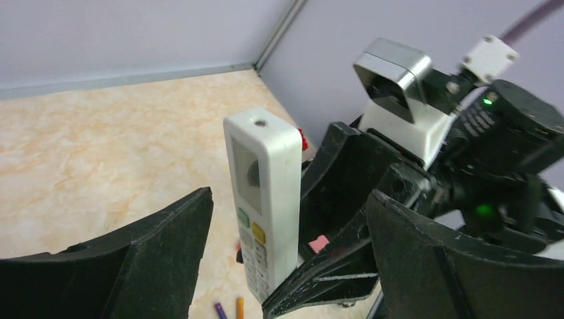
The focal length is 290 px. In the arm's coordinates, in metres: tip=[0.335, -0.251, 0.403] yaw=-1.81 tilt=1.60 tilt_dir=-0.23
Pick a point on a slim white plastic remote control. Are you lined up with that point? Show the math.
Slim white plastic remote control: pixel (263, 192)
Going straight down, the gripper lands at: (286, 196)
Offset right in the picture ≈ -0.018 m
Offset up in the picture ≈ -0.010 m
Picture right, in the arm's axes = (cos(yaw), sin(yaw)) = (cos(-1.81), sin(-1.81)) = (-0.237, -0.972)
Picture up, in the arm's axes = (-sin(yaw), cos(yaw)) = (0.972, -0.237)
Move = offset right * picture right + offset up * picture up = -0.018 * (-0.237, -0.972) + (-0.010) * (0.972, -0.237) = (-0.005, 0.020) m
Target = tip + move = (0.335, -0.251) + (-0.005, 0.020) = (0.330, -0.231) m
Length of the move = sqrt((-0.005)^2 + 0.020^2) = 0.021 m
Lined up (within 0.02 m)? 0.021 >= 0.02, so no
